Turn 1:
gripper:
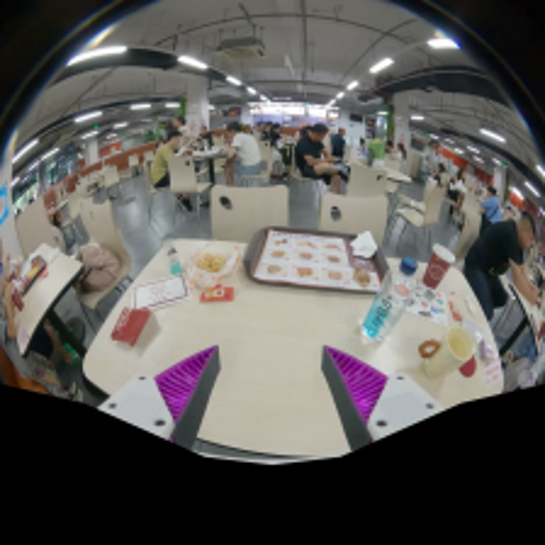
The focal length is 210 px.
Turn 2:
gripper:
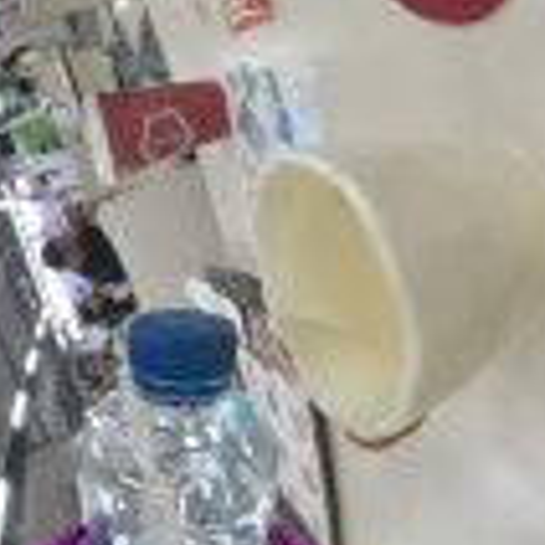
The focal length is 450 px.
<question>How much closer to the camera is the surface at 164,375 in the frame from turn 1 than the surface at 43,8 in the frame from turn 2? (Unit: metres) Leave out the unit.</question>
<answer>1.249</answer>
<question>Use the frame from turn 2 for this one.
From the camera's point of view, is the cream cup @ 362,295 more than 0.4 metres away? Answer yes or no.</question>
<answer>No.</answer>
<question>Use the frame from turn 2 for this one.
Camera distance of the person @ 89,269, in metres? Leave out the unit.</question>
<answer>2.616</answer>
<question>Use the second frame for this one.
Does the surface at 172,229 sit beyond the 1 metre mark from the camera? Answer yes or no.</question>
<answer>No.</answer>
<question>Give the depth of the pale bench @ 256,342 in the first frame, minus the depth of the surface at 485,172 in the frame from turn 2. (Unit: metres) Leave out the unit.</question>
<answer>0.303</answer>
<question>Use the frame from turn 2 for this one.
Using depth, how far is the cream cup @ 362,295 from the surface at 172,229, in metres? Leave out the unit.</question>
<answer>0.660</answer>
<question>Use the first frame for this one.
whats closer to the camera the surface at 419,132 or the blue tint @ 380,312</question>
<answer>blue tint @ 380,312</answer>
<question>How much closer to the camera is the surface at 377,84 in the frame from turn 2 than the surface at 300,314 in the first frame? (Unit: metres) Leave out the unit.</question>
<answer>0.263</answer>
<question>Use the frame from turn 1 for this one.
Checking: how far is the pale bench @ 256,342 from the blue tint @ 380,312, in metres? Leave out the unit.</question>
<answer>0.256</answer>
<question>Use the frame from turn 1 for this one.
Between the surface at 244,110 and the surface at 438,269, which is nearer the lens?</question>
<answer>surface at 438,269</answer>
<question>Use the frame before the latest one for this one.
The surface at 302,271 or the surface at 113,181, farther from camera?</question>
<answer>surface at 113,181</answer>
